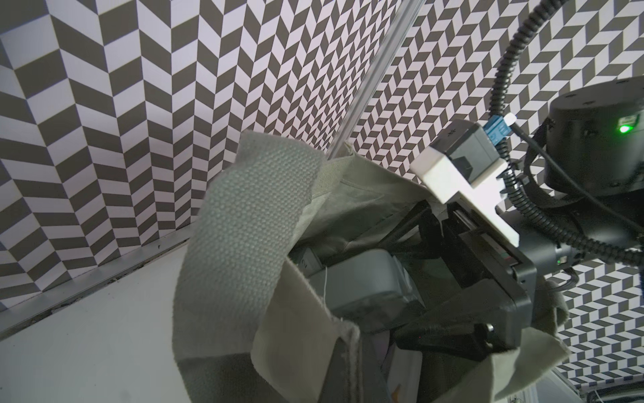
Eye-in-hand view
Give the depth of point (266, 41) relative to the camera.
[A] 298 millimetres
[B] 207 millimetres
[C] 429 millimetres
[A]
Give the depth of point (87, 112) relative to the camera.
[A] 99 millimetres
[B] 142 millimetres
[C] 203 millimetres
[C]
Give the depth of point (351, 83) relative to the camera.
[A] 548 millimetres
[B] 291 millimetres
[A]
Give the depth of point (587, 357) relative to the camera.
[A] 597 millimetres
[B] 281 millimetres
[A]
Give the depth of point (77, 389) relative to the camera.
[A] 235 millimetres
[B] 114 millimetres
[A]
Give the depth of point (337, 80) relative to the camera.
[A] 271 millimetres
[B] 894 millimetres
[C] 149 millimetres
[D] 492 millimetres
[D]
